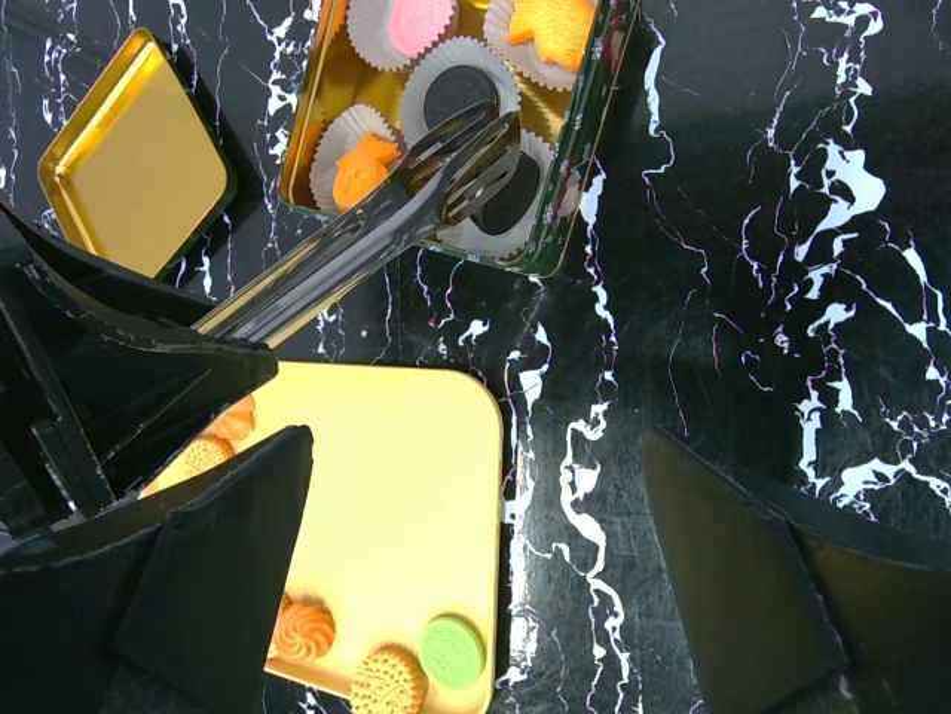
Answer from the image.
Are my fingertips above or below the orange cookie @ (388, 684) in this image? above
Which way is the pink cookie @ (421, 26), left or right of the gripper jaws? left
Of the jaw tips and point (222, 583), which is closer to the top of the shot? the jaw tips
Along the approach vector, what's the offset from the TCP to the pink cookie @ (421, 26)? roughly 11.7 inches
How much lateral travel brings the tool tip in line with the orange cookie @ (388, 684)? 2.2 inches left
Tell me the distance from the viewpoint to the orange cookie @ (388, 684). roughly 14.3 inches
